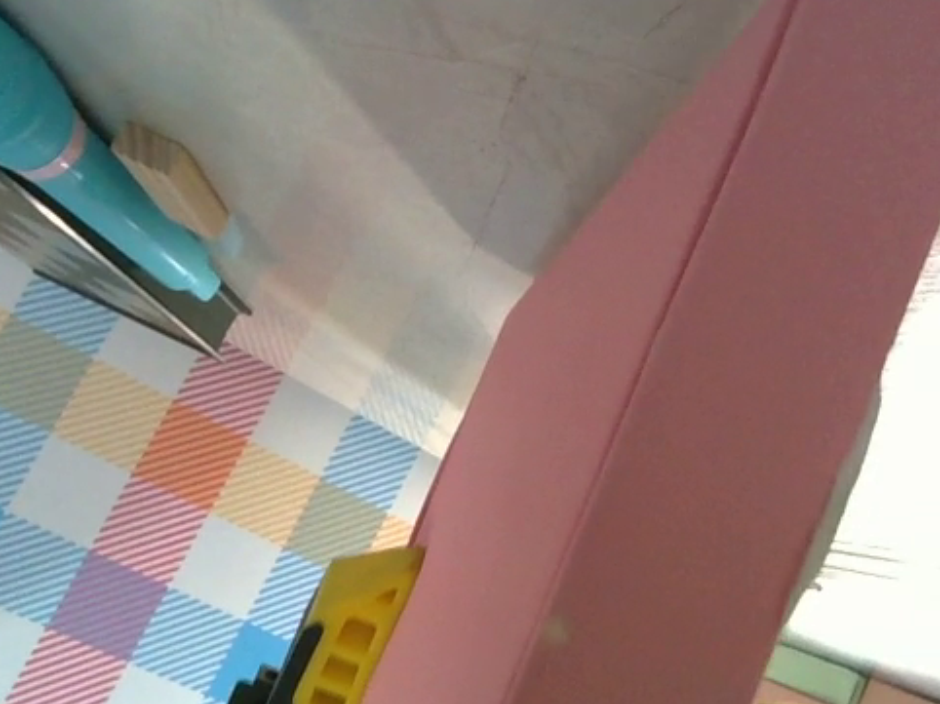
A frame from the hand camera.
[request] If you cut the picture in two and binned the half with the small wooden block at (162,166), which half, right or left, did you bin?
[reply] Left.
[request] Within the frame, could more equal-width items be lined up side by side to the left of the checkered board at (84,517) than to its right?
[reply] No.
